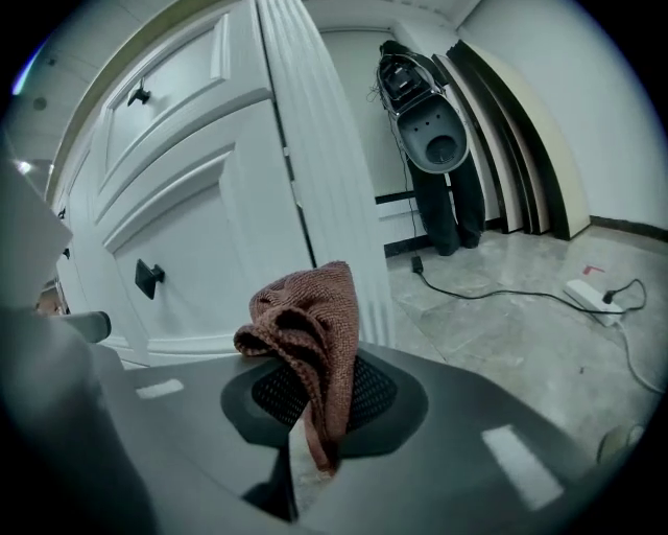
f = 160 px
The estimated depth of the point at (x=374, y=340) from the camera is 12.5 centimeters.
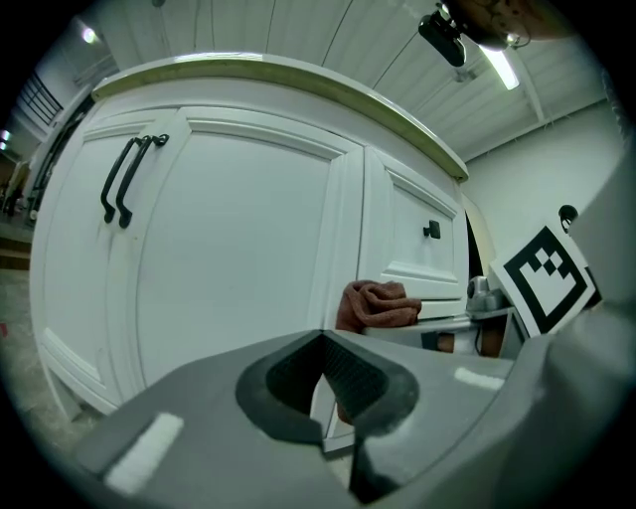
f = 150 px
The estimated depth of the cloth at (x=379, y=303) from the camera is 12.2 centimeters.
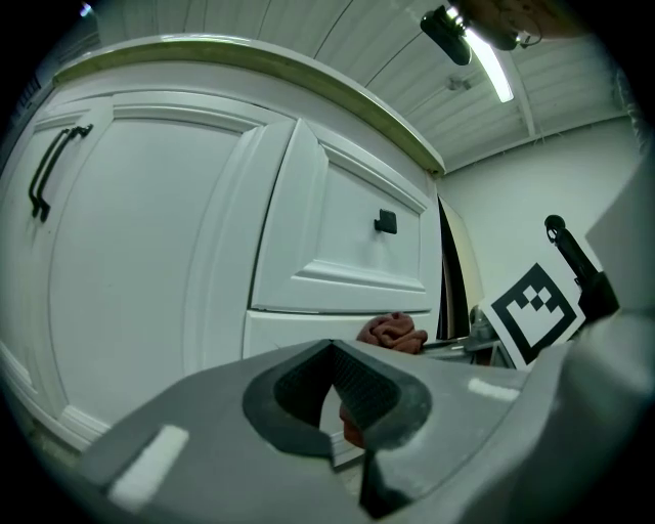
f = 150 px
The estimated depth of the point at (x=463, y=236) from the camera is 165.4 centimeters.
